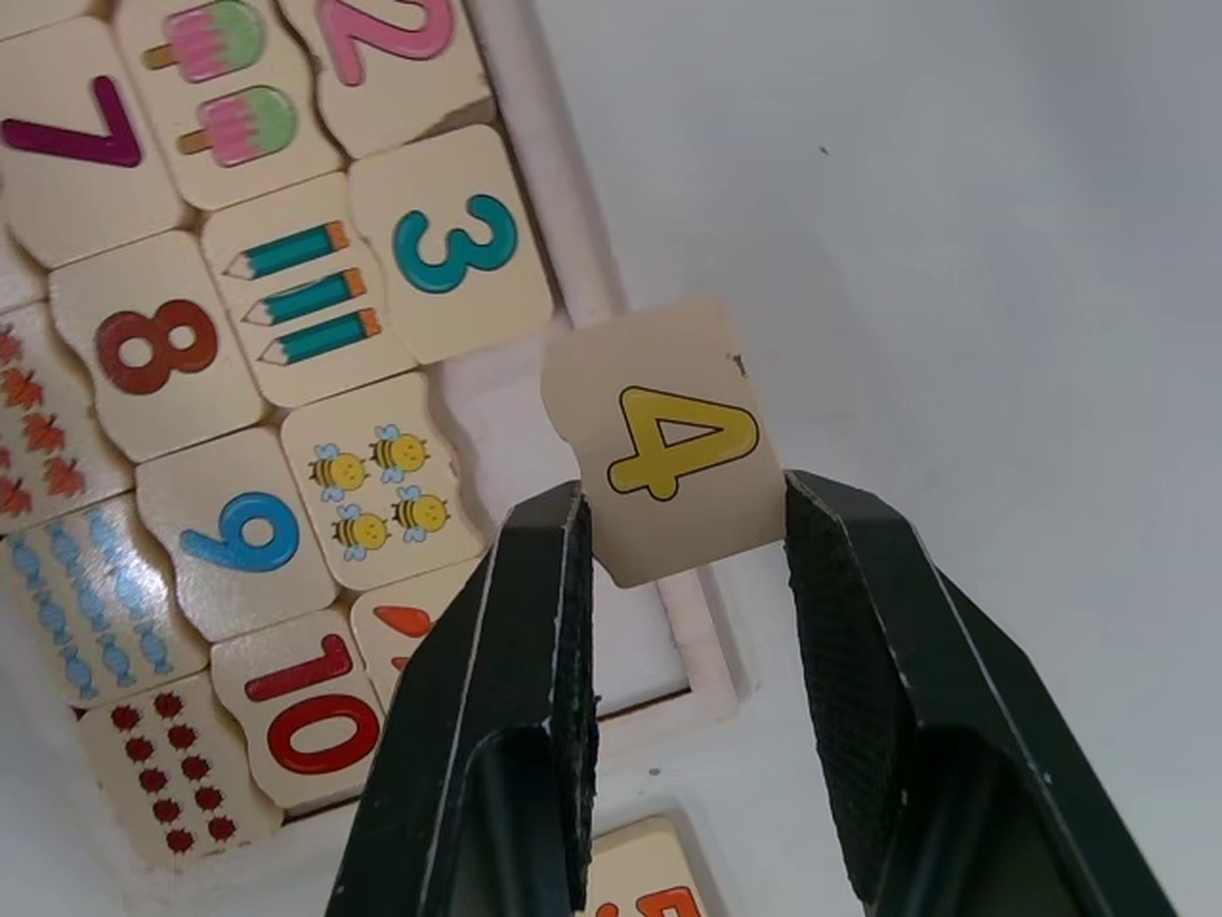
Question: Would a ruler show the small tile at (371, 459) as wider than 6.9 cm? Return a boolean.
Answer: False

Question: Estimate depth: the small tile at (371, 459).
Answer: About 135 mm.

